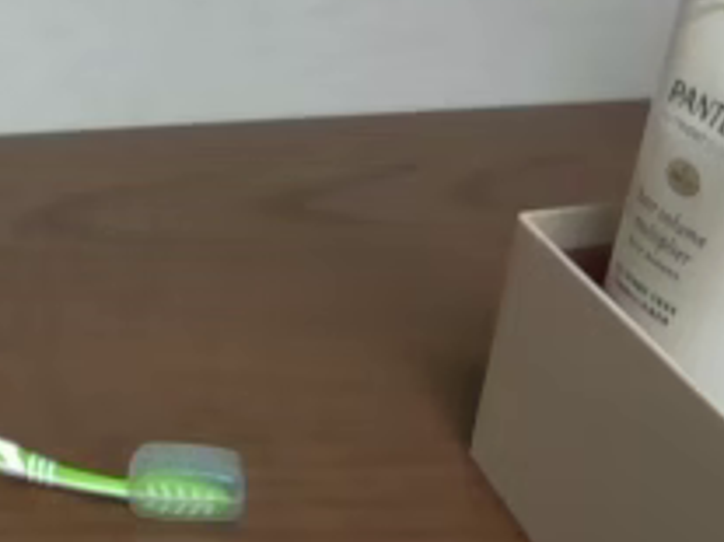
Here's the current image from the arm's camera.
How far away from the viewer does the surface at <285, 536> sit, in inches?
13.9 in
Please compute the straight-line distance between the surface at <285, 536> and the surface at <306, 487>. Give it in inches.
1.0 in
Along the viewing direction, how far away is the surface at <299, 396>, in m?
0.420 m
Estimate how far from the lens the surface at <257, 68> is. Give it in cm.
62.3 cm
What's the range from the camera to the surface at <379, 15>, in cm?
63.3 cm
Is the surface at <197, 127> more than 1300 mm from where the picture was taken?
No
